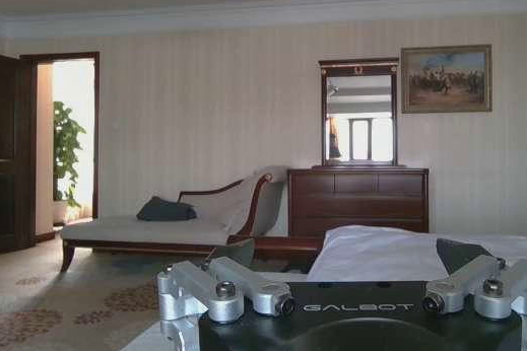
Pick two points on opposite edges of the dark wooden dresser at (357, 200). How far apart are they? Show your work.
Physical size ≈ 109.0 cm
Opposite edges: (289, 202), (428, 199)
Size in pixels = sqrt((428 - 289)^2 + (202 - 199)^2) = 139 px
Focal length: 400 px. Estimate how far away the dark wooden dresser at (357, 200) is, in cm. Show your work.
Distance from the camera = focal length * physical size / size in pixels = 400 * 109.0 / 139 = 313.7 cm
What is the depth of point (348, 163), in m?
3.552
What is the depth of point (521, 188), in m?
3.378
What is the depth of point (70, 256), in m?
3.229
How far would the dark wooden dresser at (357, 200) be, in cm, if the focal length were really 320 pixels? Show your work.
Distance from the camera = focal length * physical size / size in pixels = 320 * 109.0 / 139 = 250.9 cm
